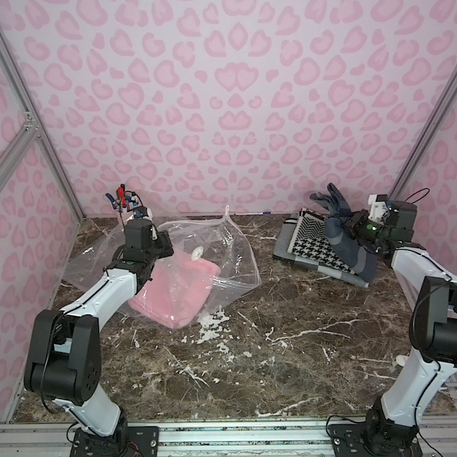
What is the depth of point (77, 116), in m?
0.965
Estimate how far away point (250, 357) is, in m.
0.885
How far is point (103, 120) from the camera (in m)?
0.979
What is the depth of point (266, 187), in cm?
118.1
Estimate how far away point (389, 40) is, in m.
0.822
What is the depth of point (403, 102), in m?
0.943
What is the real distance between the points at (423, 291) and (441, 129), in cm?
68.2
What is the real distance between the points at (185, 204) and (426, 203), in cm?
83.4
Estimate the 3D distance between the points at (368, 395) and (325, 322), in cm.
21.5
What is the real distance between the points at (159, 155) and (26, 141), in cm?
38.8
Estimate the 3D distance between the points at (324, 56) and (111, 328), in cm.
96.6
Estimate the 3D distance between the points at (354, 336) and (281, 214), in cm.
51.6
